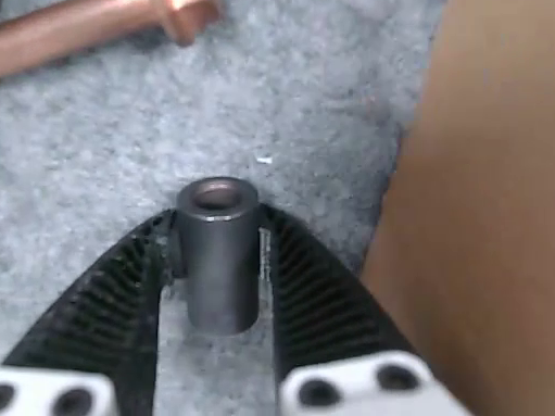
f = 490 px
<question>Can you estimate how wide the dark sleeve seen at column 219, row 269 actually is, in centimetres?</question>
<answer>1.8cm</answer>
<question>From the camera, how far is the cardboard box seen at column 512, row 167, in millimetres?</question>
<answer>71mm</answer>
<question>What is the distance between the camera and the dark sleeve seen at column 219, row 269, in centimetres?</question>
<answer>10.7cm</answer>
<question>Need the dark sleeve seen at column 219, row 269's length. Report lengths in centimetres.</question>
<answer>3.7cm</answer>
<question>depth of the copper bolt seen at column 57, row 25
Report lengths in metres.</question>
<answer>0.092m</answer>
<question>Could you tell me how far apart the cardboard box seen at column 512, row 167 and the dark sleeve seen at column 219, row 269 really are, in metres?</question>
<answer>0.060m</answer>
